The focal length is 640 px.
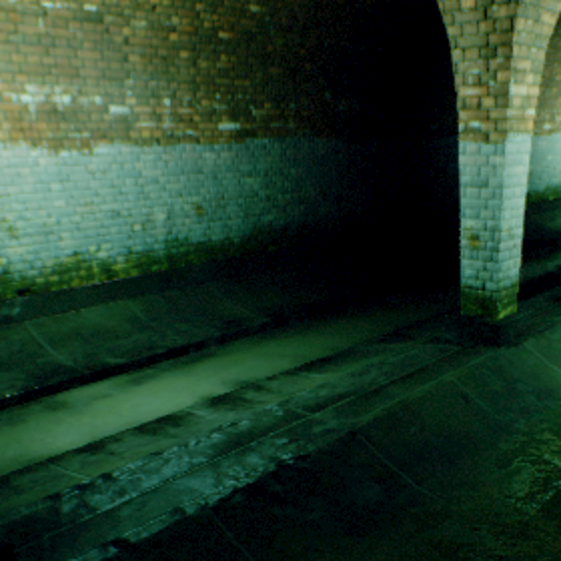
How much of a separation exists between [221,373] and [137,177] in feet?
10.3

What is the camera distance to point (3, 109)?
7.97 meters

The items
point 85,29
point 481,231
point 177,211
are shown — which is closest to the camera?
point 481,231

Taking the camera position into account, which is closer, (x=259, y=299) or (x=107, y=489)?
(x=107, y=489)

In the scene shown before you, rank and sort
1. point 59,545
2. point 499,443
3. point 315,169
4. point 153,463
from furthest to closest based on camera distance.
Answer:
point 315,169, point 499,443, point 153,463, point 59,545

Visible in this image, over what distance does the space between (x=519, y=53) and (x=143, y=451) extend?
439 centimetres

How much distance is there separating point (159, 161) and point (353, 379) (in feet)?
16.4

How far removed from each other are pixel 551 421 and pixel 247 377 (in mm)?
3328

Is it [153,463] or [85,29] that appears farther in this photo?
[85,29]

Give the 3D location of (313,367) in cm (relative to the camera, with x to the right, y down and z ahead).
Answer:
(35, 94, 674)

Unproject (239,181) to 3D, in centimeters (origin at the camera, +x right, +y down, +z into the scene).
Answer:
(-52, -134, 1015)

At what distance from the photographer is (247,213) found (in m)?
10.3

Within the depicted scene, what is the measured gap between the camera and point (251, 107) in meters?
10.1

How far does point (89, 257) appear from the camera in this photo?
28.6 feet

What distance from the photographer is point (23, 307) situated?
8113mm

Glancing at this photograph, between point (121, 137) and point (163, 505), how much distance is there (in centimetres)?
616

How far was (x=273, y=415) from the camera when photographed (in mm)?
4703

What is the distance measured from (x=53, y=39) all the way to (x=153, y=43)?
1.21 metres

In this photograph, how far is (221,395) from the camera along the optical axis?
6.18 metres

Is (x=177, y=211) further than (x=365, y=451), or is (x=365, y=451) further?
(x=177, y=211)

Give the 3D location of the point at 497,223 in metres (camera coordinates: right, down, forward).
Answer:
(1.97, -0.50, 5.78)

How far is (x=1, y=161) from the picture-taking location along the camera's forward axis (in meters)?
8.00

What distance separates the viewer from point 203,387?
6.80m
